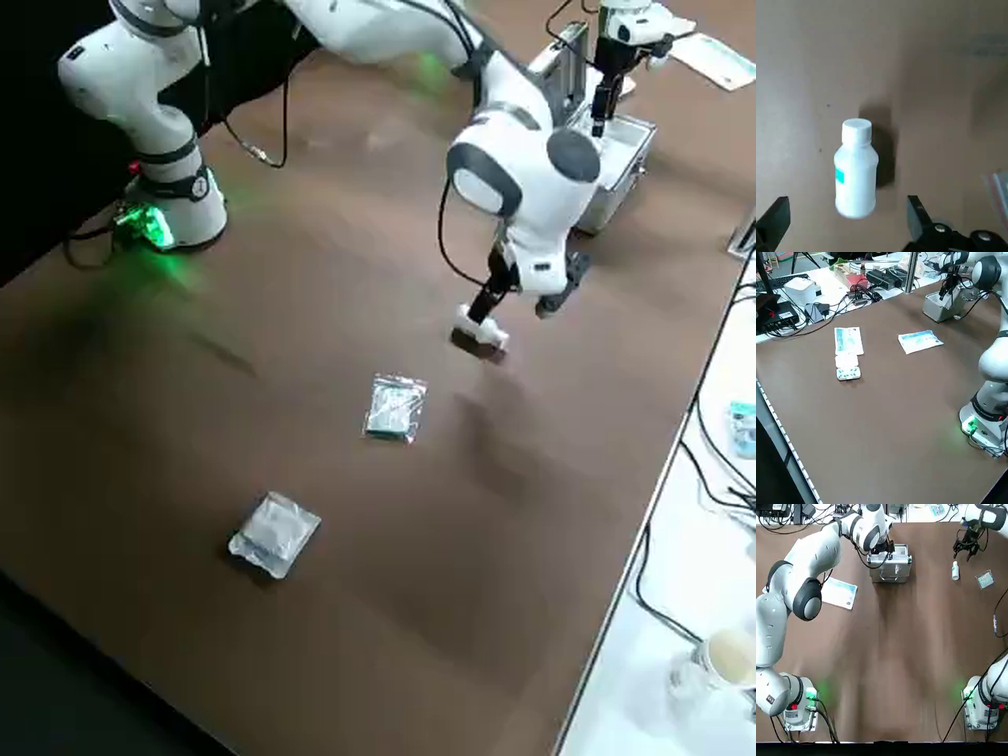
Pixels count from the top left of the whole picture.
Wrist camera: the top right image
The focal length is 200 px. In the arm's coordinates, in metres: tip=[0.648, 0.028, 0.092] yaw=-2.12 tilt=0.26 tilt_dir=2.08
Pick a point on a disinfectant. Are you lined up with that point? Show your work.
Disinfectant: at (856, 181)
Where the gripper would land: (858, 168)
Error right in the image ~ -0.002 m
Error up in the image ~ -0.014 m
Image right, in the arm's axes = (cos(yaw), sin(yaw)) = (cos(-2.12), sin(-2.12)) = (-0.522, -0.853)
Image up, in the arm's axes = (-sin(yaw), cos(yaw)) = (0.853, -0.522)
Move = error right * image right + error up * image up = -0.002 * (-0.522, -0.853) + (-0.014) * (0.853, -0.522) = (-0.011, 0.009) m
New position = tip + move = (0.648, 0.028) + (-0.011, 0.009) = (0.637, 0.037) m
Length of the move = sqrt((-0.011)**2 + 0.009**2) = 0.014 m
Lined up (within 0.02 m)? 0.014 < 0.02, so yes
